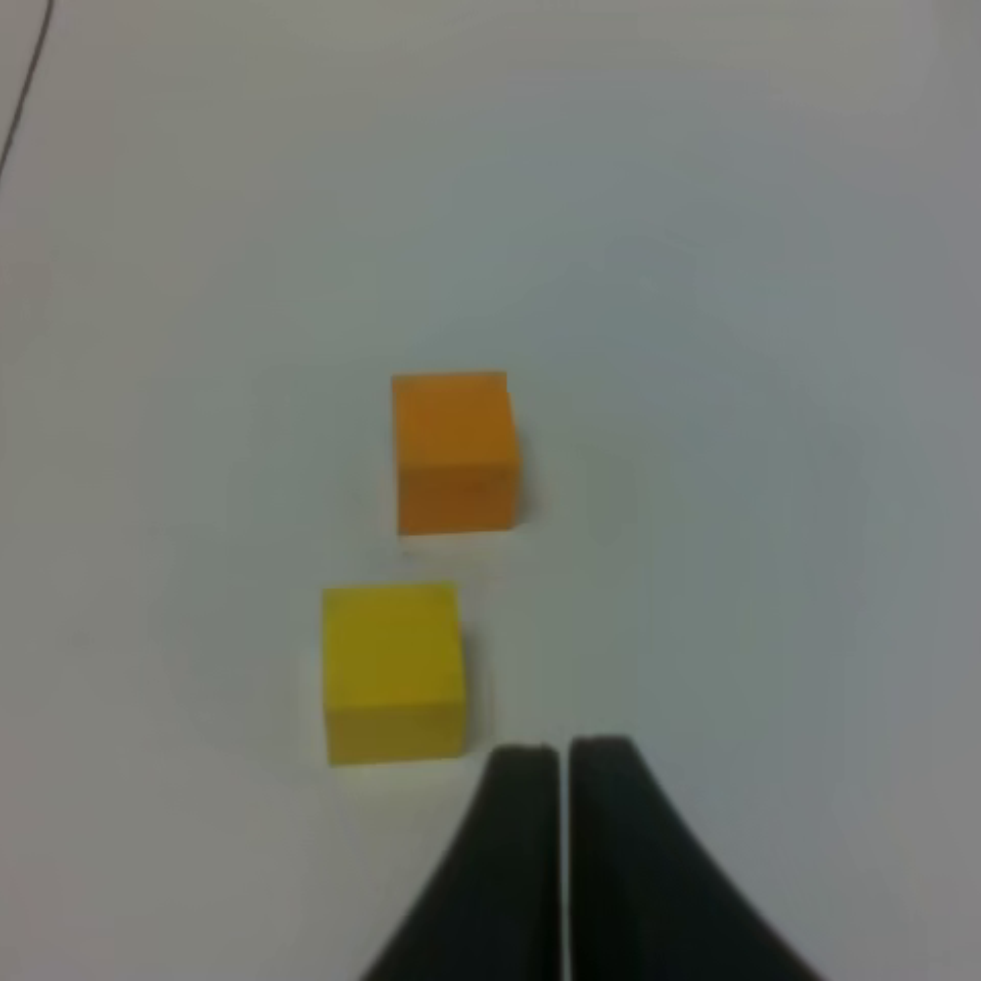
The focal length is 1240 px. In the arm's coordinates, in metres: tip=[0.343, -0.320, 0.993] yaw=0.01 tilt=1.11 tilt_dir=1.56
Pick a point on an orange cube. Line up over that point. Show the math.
Orange cube: at (456, 450)
Going straight down, the gripper lands: below the picture
Offset right in the picture ≈ -0.004 m
Offset up in the picture ≈ 0.223 m
Picture right, in the arm's axes = (cos(yaw), sin(yaw)) = (cos(0.01), sin(0.01)) = (1.000, 0.010)
Picture up, in the arm's axes = (-sin(yaw), cos(yaw)) = (-0.010, 1.000)
Move = offset right × picture right + offset up × picture up = -0.004 × (1.000, 0.010) + 0.223 × (-0.010, 1.000) = (-0.006, 0.223) m
Target = tip + move = (0.343, -0.320) + (-0.006, 0.223) = (0.337, -0.097) m
Distance to move = √((-0.006)² + 0.223²) = 0.223 m
Lined up before moving (within 0.02 m)? 0.223 ≥ 0.02, so no
